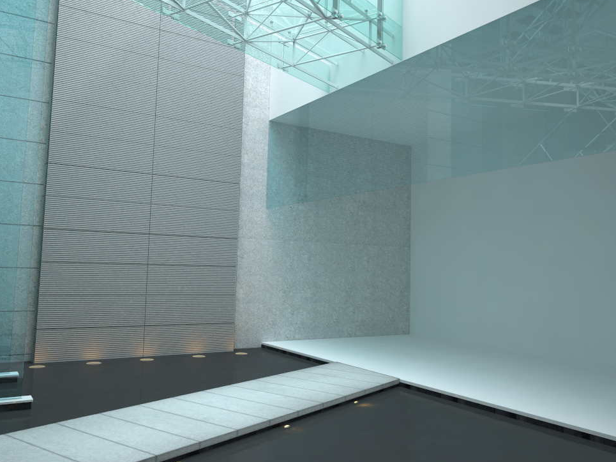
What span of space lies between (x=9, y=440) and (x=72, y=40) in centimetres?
406

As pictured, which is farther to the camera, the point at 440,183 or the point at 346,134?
the point at 440,183

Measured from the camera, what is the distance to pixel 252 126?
6719mm

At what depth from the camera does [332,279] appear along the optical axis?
7.23m

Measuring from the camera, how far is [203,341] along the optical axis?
6.09m

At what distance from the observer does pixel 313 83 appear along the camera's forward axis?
5.49 meters

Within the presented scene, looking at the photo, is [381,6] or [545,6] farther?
[381,6]

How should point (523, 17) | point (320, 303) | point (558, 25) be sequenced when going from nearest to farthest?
point (558, 25) → point (523, 17) → point (320, 303)

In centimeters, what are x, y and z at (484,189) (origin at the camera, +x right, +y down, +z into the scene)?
(216, -51, 687)

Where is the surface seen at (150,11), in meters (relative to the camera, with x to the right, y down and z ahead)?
(-1.66, -2.32, 5.93)

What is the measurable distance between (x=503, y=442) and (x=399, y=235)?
4.85 meters

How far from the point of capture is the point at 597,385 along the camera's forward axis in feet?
14.8

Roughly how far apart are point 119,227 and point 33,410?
2.40 meters

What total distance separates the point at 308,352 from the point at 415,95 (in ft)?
9.35

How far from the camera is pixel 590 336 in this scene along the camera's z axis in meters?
5.63

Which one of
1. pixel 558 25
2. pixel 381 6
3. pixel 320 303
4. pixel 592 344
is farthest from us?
pixel 320 303

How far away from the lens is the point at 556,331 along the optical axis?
596cm

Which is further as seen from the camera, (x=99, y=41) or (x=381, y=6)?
(x=99, y=41)

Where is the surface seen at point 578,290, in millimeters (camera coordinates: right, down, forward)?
(2757, 602, 5769)

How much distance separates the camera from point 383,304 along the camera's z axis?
765 centimetres

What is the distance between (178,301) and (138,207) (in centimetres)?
107

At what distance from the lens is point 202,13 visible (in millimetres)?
4312

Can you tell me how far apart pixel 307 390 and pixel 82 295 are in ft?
8.62
